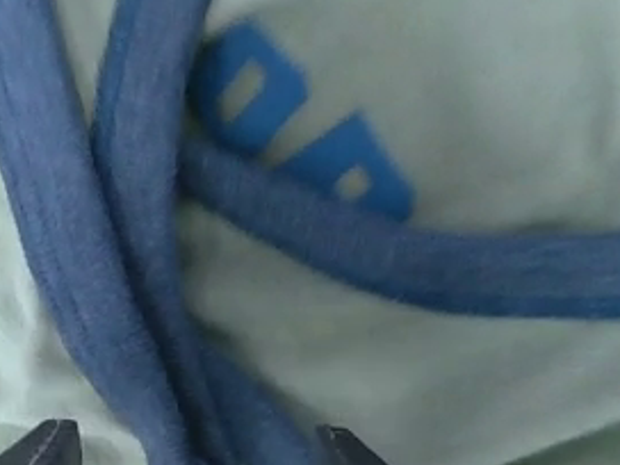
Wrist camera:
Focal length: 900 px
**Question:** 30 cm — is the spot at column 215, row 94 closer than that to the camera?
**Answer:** Yep

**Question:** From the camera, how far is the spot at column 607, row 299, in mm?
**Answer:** 147 mm

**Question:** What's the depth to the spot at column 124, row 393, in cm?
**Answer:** 15.2 cm

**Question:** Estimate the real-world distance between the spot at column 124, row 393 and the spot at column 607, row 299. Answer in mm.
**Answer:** 81 mm

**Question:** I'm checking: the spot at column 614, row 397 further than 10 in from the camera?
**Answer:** Nope

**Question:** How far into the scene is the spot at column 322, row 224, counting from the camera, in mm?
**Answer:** 158 mm

